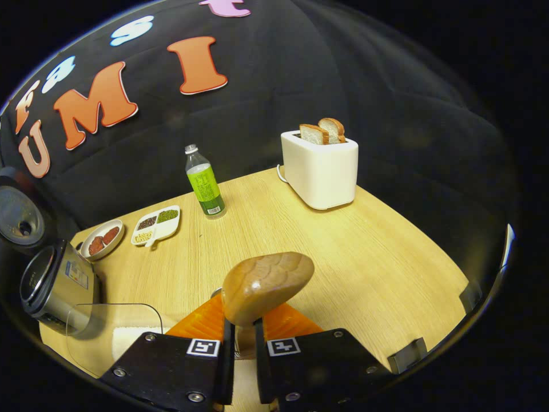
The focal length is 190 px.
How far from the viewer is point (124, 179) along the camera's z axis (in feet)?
1.632

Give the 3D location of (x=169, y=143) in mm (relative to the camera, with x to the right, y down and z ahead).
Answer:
(-338, -242, 502)

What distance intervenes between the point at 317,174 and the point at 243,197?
246mm

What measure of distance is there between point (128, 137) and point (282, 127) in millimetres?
544

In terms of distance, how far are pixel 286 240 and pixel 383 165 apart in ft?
1.872

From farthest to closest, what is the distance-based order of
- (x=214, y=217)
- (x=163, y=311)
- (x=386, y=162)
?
(x=386, y=162), (x=214, y=217), (x=163, y=311)

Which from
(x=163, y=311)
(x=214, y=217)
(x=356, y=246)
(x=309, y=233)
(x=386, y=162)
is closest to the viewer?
(x=163, y=311)

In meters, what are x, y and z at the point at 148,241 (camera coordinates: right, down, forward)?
(-0.302, 0.098, 0.359)

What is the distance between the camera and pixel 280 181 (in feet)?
1.835

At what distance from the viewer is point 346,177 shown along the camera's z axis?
34.7 cm

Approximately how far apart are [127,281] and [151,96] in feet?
1.997

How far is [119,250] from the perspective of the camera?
0.357 m

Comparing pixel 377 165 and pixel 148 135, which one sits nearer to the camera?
pixel 148 135

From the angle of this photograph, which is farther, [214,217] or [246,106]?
[246,106]

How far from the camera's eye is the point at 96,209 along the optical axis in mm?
498

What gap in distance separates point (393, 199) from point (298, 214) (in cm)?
51.9

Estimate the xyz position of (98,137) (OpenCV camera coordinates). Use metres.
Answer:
(-0.595, -0.287, 0.367)

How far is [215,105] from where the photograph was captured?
486 mm

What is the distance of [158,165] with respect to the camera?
0.527m

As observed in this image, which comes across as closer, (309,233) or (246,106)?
(309,233)

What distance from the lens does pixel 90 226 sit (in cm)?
51.6

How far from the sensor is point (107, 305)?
0.654 ft

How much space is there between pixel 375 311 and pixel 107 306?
48.6 centimetres
